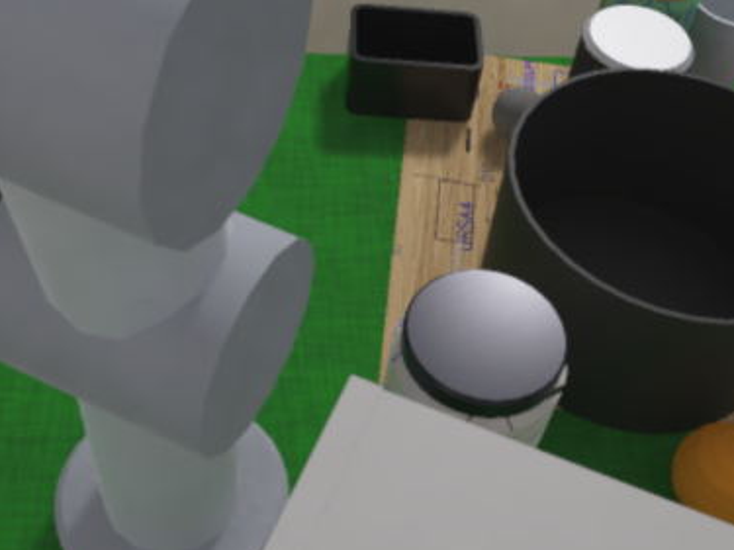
quick q: the spot at pixel (519, 412) farther from cam than the bin at (413, 81)? Return a boolean. False
Check whether the distance from the camera to the cup at (727, 40) exceeds 30 cm. Return a boolean. True
Let me check the distance from the bin at (413, 81) to the cup at (727, 40). I need it in cm. Answer in a sentence. Going straight from the bin at (413, 81) to the cup at (727, 40) covers 23.3 cm.
Compute the depth of the pot at (684, 239) in camera coordinates. I need it in cm. Answer in a sentence. Looking through the camera, the pot at (684, 239) is about 69.2 cm away.
